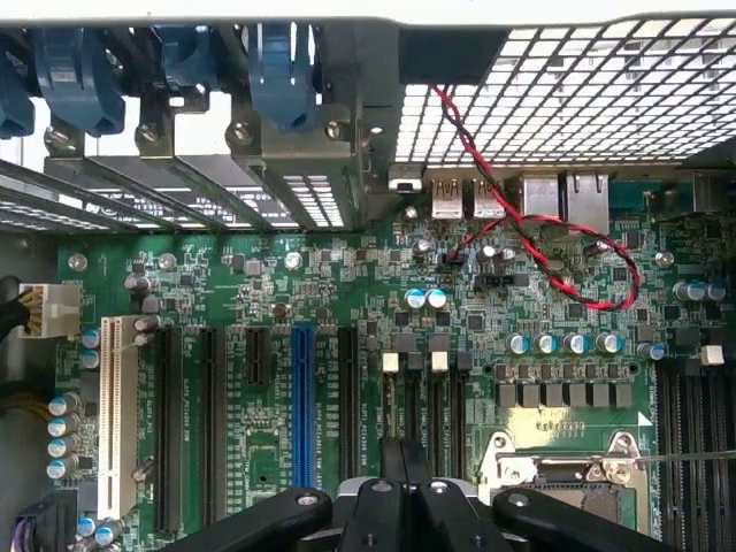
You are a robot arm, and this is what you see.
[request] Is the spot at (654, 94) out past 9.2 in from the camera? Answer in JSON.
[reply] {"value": false}
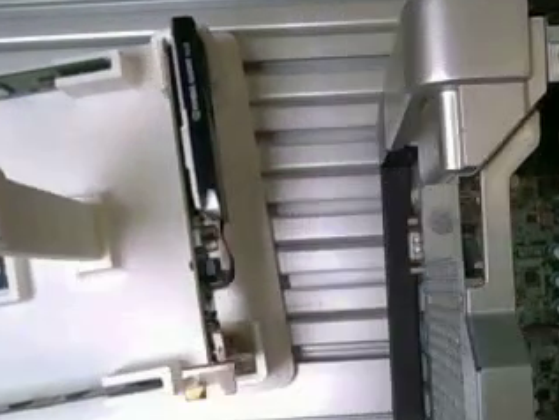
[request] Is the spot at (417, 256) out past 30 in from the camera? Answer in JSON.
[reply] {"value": false}
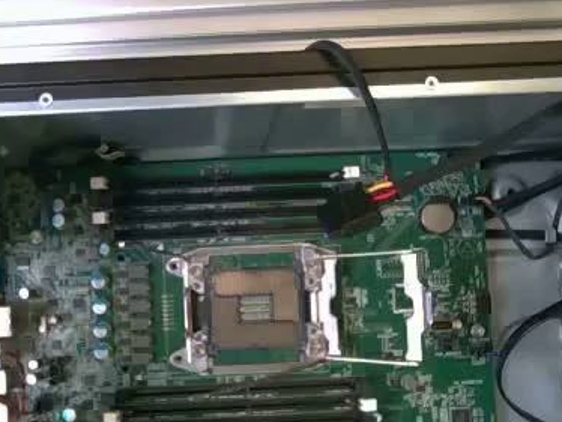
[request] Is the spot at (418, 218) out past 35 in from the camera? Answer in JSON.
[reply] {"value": false}
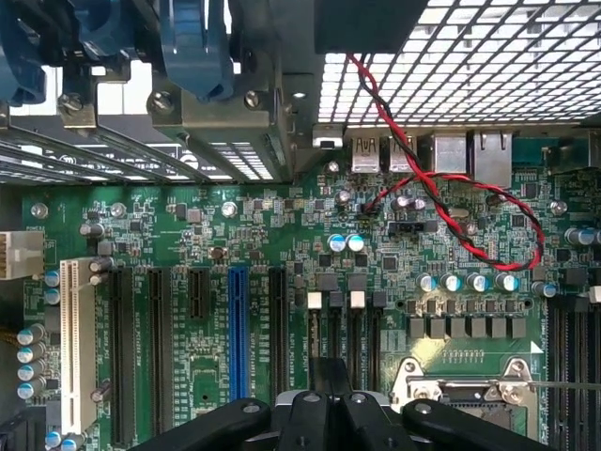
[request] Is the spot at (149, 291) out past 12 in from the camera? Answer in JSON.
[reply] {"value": false}
